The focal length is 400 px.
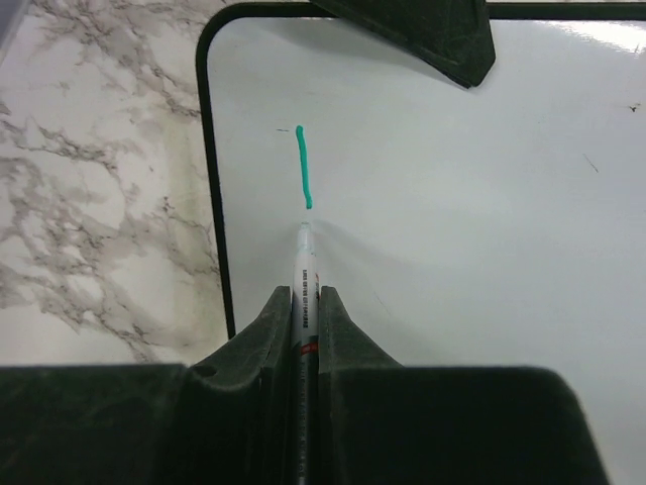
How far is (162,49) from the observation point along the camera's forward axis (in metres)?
0.38

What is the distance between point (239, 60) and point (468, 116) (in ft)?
0.33

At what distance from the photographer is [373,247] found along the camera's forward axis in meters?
0.20

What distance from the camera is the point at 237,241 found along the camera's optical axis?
0.21 m

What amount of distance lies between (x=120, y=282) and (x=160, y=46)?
230 mm

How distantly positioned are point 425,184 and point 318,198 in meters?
0.05

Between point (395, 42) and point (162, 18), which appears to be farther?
point (162, 18)

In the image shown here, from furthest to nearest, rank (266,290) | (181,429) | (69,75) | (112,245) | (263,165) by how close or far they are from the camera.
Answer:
(69,75) > (112,245) > (266,290) > (263,165) > (181,429)

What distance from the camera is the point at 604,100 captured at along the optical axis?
15.5cm

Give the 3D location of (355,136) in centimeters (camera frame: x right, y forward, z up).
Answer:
(1.3, 17.7, 4.8)

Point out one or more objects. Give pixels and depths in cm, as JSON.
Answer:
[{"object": "white marker", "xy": [304, 293], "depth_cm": 13.1}, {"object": "board", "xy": [454, 202], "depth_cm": 18.1}]

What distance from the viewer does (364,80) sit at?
0.549 ft

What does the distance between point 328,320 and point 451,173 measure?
10.0 centimetres

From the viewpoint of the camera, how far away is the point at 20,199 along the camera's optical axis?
1.284 feet

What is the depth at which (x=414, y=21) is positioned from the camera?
14.8cm

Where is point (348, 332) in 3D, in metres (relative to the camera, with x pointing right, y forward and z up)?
(0.006, 0.102, -0.023)

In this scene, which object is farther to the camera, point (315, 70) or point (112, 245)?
point (112, 245)

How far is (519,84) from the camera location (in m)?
0.16
